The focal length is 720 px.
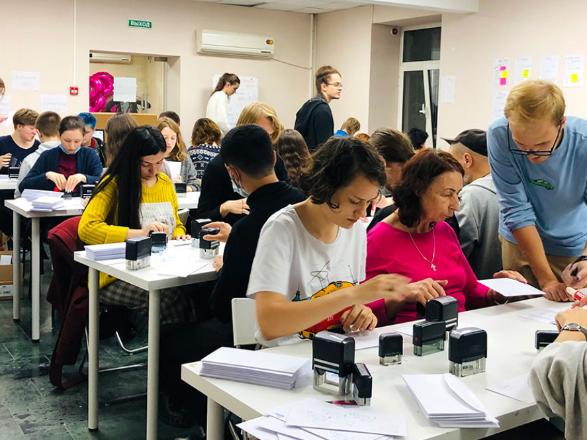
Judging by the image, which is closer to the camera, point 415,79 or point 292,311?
point 292,311

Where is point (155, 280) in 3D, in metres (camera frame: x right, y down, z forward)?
(-0.51, 0.22, 2.64)

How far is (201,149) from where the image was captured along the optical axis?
6139mm

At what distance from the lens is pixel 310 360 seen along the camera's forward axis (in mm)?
1813

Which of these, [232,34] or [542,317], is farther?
[232,34]

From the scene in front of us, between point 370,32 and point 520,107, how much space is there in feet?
25.5

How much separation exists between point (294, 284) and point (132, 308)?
1348mm

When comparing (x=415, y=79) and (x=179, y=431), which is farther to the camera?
(x=415, y=79)

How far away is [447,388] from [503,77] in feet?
23.4

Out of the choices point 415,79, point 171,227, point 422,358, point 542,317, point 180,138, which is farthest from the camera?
point 415,79

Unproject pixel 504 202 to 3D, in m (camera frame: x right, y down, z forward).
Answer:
(0.81, -0.07, 2.75)

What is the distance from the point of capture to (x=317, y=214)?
7.13 feet

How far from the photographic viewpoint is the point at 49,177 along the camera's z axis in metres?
5.06

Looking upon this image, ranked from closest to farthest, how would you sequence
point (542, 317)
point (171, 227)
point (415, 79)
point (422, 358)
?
point (422, 358) < point (542, 317) < point (171, 227) < point (415, 79)

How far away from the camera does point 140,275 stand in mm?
2723

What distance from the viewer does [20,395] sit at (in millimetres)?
3496

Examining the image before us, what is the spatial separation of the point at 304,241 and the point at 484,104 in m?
6.84

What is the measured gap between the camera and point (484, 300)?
2.58 m

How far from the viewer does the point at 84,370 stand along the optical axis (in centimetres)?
383

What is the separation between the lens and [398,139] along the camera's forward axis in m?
3.34

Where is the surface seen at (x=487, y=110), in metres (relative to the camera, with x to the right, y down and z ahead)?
(2.28, -1.28, 8.45)

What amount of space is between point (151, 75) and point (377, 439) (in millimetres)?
10016

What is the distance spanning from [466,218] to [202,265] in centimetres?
115
